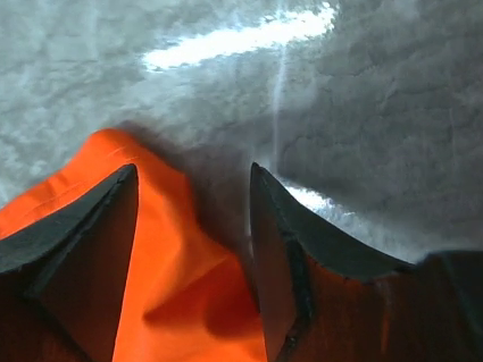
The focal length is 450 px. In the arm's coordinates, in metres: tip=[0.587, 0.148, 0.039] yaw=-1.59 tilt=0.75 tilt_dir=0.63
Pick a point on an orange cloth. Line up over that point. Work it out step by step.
Orange cloth: at (190, 329)
Where the gripper would land: (217, 158)
Error right in the image ≈ 0.005 m, ignoring height (the point only appears left of the landing spot because of the viewpoint)
Error up in the image ≈ -0.053 m
Image right, in the arm's axes = (cos(yaw), sin(yaw)) = (cos(-1.59), sin(-1.59)) = (-0.019, -1.000)
Image up, in the arm's axes = (-sin(yaw), cos(yaw)) = (1.000, -0.019)
Move = error right * image right + error up * image up = 0.005 * (-0.019, -1.000) + (-0.053) * (1.000, -0.019) = (-0.053, -0.004) m
New position = tip + move = (0.587, 0.148) + (-0.053, -0.004) = (0.534, 0.144) m
Distance to move = sqrt((-0.053)^2 + (-0.004)^2) = 0.053 m
Lined up already (within 0.02 m)? 0.053 >= 0.02, so no
